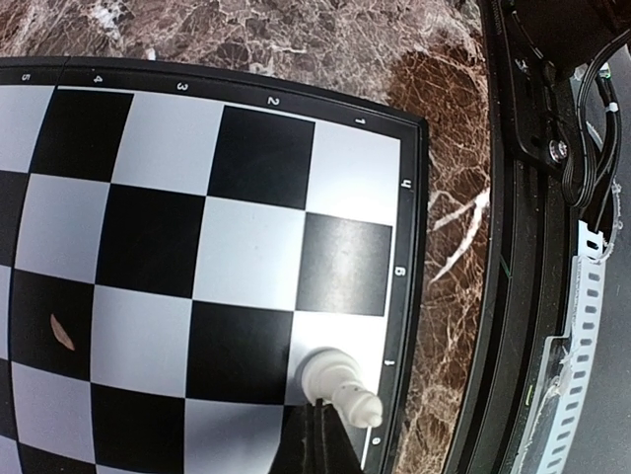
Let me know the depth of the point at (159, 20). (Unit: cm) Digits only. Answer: 11.5
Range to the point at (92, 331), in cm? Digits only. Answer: 8.7
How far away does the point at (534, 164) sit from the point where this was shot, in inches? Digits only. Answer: 6.2
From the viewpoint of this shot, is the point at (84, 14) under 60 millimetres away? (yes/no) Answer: No
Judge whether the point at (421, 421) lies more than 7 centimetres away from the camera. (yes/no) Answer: Yes
